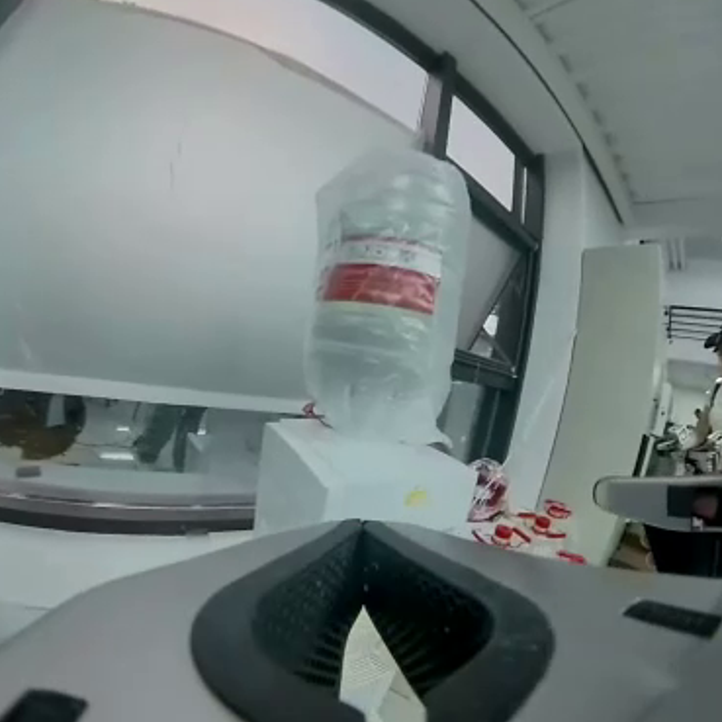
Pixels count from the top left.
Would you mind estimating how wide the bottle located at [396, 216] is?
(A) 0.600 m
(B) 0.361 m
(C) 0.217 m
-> C
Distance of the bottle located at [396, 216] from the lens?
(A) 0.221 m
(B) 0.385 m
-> B
